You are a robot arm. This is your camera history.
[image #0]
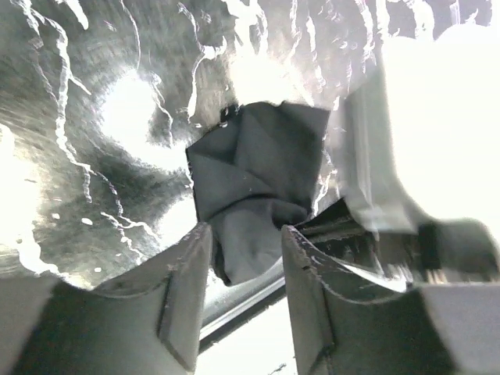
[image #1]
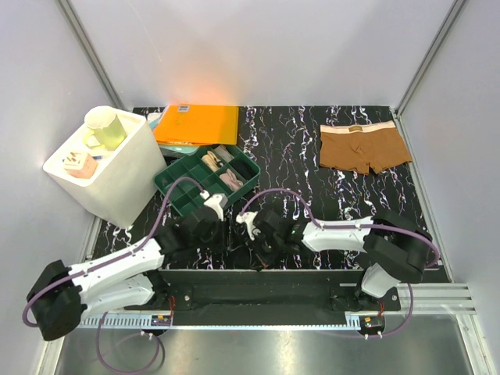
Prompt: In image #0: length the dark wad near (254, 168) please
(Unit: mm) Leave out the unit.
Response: 126

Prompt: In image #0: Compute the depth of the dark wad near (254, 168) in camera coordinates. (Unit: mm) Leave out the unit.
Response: 203

